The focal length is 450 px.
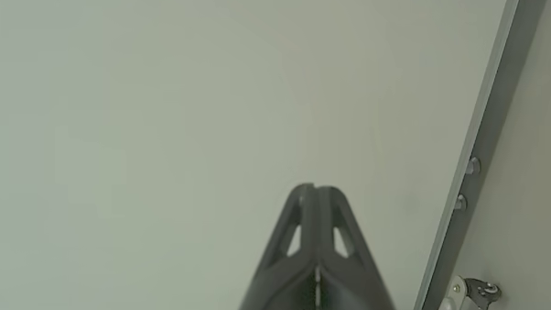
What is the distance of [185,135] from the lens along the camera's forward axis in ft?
2.603

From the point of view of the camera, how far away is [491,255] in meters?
0.891

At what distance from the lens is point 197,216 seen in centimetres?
87.6

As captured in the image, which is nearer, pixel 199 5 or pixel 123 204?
pixel 199 5

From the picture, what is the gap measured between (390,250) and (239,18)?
58.7 cm

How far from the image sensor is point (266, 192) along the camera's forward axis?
0.865 m

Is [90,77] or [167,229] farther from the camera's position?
[167,229]

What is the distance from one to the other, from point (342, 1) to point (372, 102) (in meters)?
0.179

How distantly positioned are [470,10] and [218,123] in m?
0.457

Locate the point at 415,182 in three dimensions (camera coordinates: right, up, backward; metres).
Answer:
(0.284, -0.052, -0.888)

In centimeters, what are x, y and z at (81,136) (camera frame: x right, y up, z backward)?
(-32.0, 3.1, -76.7)

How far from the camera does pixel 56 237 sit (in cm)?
85.7

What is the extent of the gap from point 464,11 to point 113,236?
0.745 m

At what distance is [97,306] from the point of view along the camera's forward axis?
37.75 inches

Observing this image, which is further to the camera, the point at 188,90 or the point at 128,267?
the point at 128,267

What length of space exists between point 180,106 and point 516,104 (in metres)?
0.621

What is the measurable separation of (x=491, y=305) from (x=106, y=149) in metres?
0.812

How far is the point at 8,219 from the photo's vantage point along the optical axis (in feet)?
2.713

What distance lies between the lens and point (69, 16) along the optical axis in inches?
26.85

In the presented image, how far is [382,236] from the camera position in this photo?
3.117 ft

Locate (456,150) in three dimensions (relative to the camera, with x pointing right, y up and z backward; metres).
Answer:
(0.355, 0.011, -0.858)
